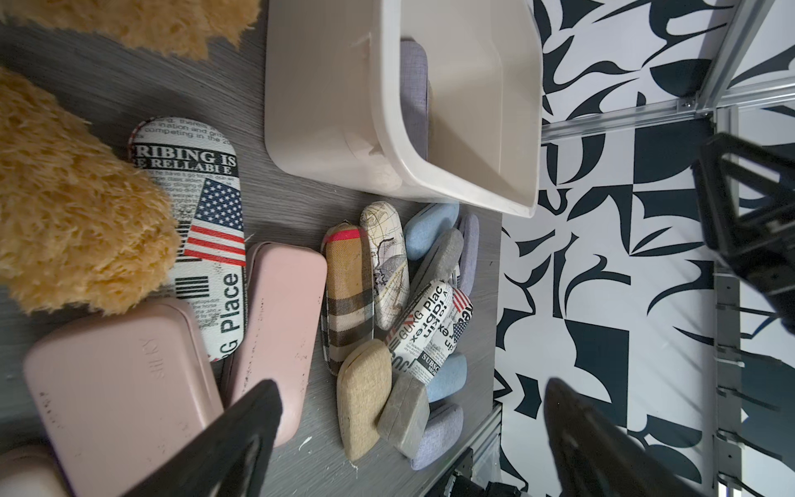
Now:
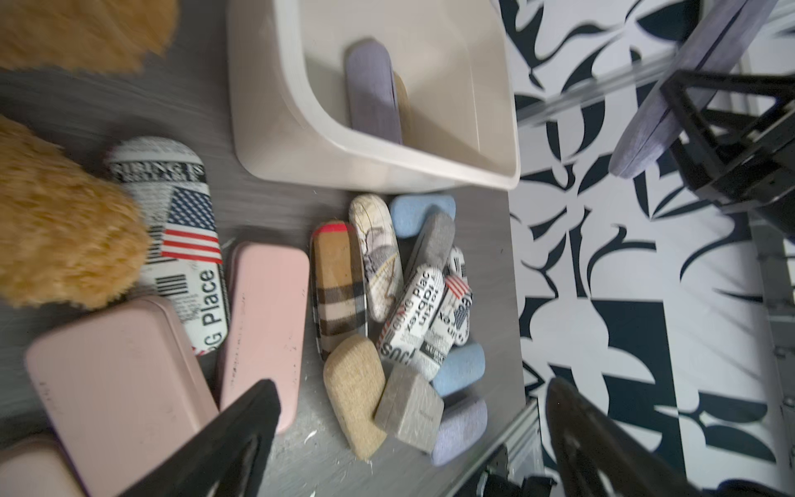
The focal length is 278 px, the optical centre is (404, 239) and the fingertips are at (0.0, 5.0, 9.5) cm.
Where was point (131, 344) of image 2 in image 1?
[150, 355]
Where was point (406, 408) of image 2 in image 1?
[411, 418]
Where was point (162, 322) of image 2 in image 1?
[184, 331]
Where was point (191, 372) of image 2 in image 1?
[207, 384]
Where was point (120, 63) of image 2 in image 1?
[190, 48]
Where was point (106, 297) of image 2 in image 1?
[129, 304]
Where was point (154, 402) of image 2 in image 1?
[168, 418]
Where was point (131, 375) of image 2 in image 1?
[147, 388]
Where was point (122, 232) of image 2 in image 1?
[157, 232]
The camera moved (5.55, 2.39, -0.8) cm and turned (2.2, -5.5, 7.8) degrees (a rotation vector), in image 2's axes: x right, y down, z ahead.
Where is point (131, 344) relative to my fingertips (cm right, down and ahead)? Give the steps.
Match in image 1: (150, 355)
Lens distortion: small
With the camera's turn undone = (150, 355) rotated by (-2.2, 5.5, -7.8) degrees = (208, 388)
Shift in x = 208 − 131 = 77 px
Pixels from centre = 208 − 404 = -196 px
Depth = (focal length × move right − pixels from centre × move ahead) ÷ shift = (278 × 5.55 − (-196) × (-0.8)) ÷ 77 = (1542.9 − 156.8) ÷ 77 = 1386.1 ÷ 77 = 18.0 cm
Right of the camera ≈ -17.8 cm
Down from the camera ≈ 6.4 cm
From the fingertips = (right, down, depth) − fingertips = (-17.8, 6.4, 18.0) − (0.0, 5.0, 9.5) = (-17.8, 1.4, 8.5) cm
Between the fingers? no
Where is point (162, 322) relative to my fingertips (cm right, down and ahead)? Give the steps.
Match in image 1: (184, 331)
Lens distortion: small
With the camera's turn undone = (184, 331) rotated by (-2.2, 5.5, -7.8) degrees = (236, 363)
Shift in x = 236 − 162 = 74 px
Pixels from centre = 236 − 404 = -168 px
Depth = (focal length × move right − pixels from centre × move ahead) ÷ shift = (278 × 5.55 − (-168) × (-0.8)) ÷ 74 = (1542.9 − 134.4) ÷ 74 = 1408.5 ÷ 74 = 19.0 cm
Right of the camera ≈ -16.7 cm
Down from the camera ≈ 5.4 cm
From the fingertips = (right, down, depth) − fingertips = (-16.7, 5.4, 19.0) − (0.0, 5.0, 9.5) = (-16.7, 0.4, 9.5) cm
Between the fingers? no
